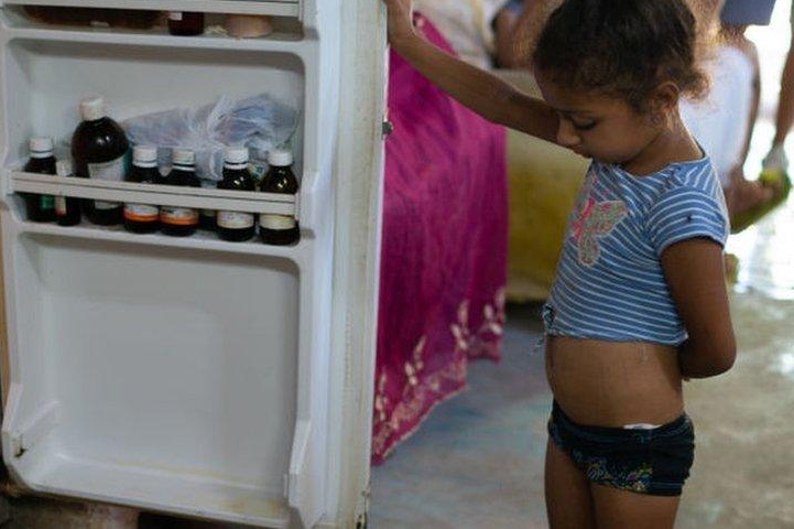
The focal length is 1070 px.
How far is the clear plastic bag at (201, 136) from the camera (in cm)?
168.2
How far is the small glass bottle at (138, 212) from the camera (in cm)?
166.9
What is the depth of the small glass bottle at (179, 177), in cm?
166.1
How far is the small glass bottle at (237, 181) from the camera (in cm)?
164.0
